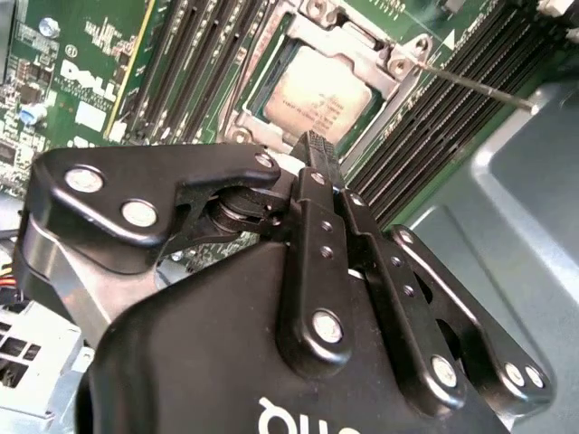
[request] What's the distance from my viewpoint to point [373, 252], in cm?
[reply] Roughly 10.2 cm from the viewpoint.
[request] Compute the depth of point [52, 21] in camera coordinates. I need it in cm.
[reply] It's roughly 16.1 cm from the lens.
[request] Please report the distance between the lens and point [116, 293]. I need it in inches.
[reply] About 2.8 in.
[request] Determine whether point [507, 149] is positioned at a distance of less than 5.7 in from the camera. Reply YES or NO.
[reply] NO
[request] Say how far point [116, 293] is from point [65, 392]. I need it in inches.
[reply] Around 6.7 in.
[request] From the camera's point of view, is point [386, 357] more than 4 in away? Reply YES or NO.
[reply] NO
